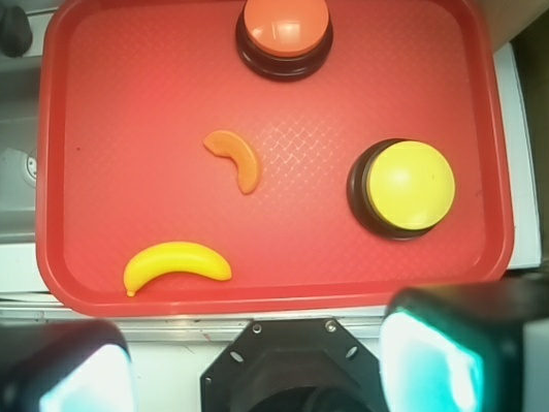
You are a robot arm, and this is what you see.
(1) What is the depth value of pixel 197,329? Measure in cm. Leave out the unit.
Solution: 29.2
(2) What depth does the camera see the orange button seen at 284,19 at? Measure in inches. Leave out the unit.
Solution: 11.0
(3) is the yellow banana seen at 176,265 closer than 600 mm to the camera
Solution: Yes
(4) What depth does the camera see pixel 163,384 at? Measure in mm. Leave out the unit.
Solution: 287
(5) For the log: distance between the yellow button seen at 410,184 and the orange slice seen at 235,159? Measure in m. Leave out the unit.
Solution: 0.145
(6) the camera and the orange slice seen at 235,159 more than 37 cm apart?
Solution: No
